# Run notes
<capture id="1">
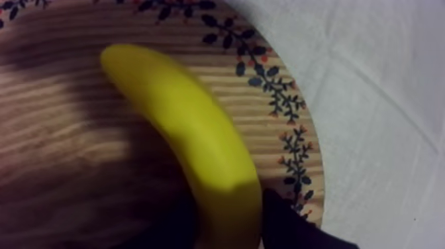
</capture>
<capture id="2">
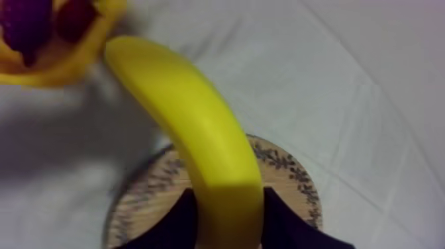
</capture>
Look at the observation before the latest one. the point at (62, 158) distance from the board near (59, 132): 1.5 centimetres
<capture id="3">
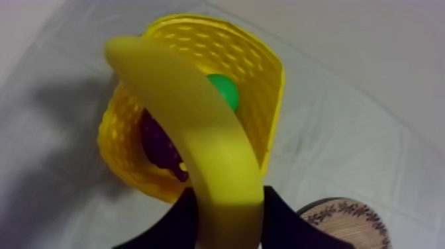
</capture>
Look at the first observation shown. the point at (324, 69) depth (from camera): 17.3 centimetres
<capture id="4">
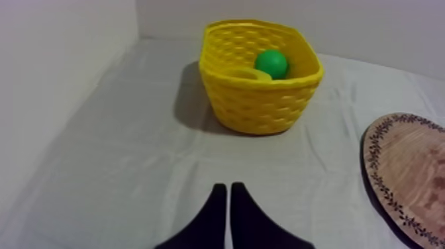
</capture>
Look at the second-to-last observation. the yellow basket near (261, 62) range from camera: 38.6 centimetres
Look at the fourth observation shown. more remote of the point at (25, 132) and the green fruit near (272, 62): the green fruit near (272, 62)
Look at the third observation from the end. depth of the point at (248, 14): 36.8 centimetres
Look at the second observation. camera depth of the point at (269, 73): 37.4 centimetres
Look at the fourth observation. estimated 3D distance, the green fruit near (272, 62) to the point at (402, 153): 30.7 centimetres
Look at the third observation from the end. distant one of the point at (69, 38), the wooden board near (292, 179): the wooden board near (292, 179)
